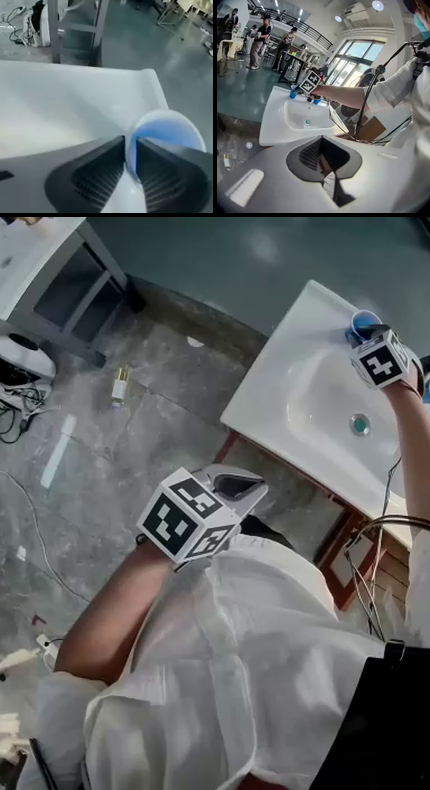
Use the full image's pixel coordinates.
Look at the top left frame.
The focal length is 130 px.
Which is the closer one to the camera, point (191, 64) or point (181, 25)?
point (191, 64)

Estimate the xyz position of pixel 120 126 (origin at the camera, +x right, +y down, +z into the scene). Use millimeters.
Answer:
(20, 31, 197)

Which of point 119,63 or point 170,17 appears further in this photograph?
point 170,17

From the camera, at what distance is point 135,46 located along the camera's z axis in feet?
3.377

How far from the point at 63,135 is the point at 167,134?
133 millimetres

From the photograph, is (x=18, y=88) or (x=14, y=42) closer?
(x=18, y=88)

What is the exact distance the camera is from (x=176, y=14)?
4.730ft

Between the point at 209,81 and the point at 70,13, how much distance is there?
4.863ft

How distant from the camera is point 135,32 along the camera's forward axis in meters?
1.139

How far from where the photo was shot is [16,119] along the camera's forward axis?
0.177 metres

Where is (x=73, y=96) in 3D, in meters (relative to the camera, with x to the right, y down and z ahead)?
(-0.053, -0.015, 0.206)

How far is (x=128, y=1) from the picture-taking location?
1561 mm

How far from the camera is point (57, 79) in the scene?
0.212 m

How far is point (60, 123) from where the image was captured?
0.186m

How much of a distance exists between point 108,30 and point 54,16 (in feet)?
1.728

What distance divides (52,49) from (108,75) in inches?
38.44

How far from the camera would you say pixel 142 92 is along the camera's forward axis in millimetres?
228
